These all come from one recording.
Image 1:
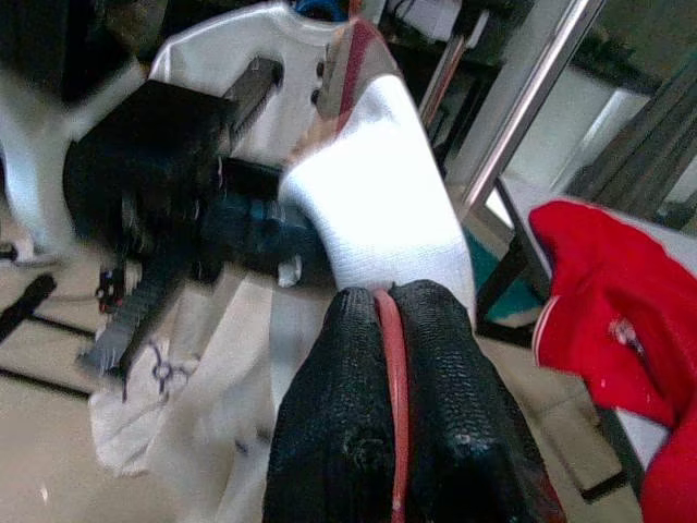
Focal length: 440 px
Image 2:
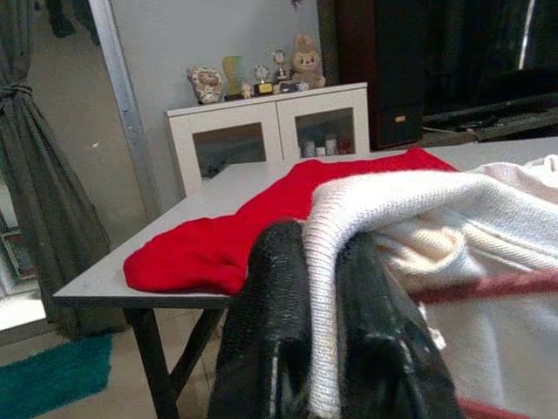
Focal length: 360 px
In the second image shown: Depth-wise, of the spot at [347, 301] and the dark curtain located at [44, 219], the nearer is the spot at [347, 301].
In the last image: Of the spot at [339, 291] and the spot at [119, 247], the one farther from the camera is the spot at [119, 247].
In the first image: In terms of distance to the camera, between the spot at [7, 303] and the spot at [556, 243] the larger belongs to the spot at [7, 303].
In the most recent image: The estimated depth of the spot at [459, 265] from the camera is 9.9 centimetres.
